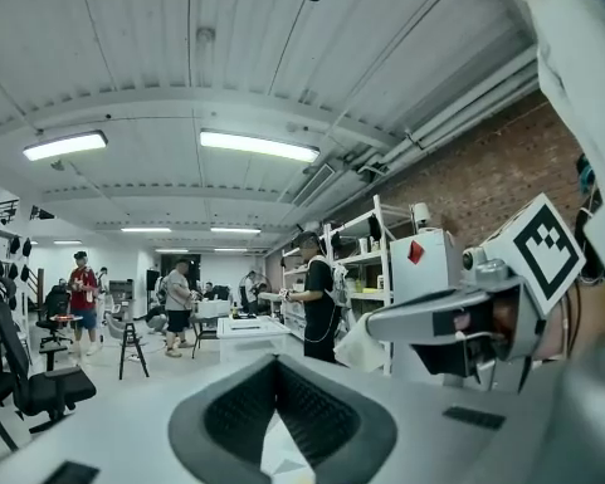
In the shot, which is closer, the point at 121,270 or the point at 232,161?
the point at 232,161

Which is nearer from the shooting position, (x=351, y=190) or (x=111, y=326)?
(x=111, y=326)

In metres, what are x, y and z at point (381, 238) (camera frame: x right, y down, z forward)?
(0.744, -0.042, 1.759)

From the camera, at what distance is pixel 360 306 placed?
2299mm

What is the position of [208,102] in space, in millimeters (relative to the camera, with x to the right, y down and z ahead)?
(-747, -1222, 1304)

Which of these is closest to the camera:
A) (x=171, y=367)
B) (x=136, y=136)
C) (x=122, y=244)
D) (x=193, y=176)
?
(x=136, y=136)

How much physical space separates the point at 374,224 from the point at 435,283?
2.467 ft

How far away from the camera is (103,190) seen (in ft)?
7.181

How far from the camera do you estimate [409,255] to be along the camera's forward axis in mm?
1525

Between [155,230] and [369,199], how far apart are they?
4441 mm

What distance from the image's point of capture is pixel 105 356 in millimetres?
1590

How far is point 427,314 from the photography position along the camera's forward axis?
0.434 feet

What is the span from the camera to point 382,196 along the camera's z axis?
8.610 ft

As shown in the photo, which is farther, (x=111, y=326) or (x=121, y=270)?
(x=121, y=270)

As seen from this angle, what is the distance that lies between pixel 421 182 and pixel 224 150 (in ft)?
7.938

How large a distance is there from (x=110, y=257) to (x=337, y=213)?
5.868 metres

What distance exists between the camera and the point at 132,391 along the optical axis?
107.0 cm

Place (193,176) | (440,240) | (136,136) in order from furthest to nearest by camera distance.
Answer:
(193,176) → (136,136) → (440,240)

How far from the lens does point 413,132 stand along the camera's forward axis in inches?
65.99

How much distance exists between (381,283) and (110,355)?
3.955m

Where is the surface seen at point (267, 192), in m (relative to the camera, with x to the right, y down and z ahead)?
(-0.629, -0.911, 3.394)

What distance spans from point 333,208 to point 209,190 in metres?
2.270

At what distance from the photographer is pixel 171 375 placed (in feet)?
5.393
